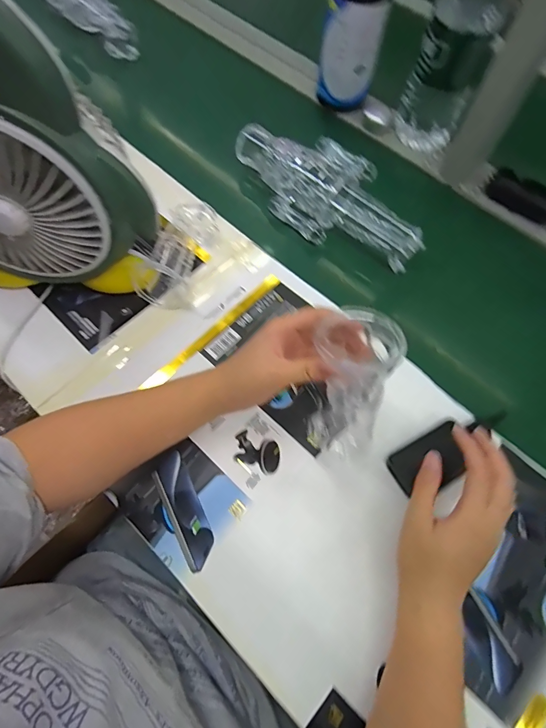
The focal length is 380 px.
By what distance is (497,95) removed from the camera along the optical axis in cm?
46.6

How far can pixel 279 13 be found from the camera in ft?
5.696

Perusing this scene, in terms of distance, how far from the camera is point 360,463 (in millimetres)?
406

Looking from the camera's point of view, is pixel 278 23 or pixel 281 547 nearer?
pixel 281 547

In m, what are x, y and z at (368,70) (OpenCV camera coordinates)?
(0.148, -0.455, 0.596)

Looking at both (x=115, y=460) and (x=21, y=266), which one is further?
(x=21, y=266)

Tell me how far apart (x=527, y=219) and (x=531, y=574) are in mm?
484

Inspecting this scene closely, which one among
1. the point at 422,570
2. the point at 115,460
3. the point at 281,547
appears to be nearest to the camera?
the point at 422,570

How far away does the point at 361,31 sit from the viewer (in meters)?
0.548

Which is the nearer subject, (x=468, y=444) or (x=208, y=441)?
(x=468, y=444)

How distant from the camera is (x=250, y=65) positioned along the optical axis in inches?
42.85

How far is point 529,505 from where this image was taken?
15.88 inches

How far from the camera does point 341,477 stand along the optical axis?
1.320 feet

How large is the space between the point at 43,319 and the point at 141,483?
231 mm

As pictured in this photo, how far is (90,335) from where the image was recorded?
46.5 centimetres

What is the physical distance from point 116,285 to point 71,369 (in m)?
0.114

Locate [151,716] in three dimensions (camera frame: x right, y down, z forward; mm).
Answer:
(-82, 238, 259)

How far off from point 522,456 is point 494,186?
0.397 metres

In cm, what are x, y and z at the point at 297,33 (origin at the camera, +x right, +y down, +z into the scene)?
(11.3, -154.8, 179.5)

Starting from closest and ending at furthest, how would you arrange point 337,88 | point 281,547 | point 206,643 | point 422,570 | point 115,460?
point 422,570 → point 115,460 → point 281,547 → point 206,643 → point 337,88

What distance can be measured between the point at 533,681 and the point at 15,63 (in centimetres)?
66.9

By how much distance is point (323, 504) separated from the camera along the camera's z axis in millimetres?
396

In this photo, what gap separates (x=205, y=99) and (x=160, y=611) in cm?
130.4
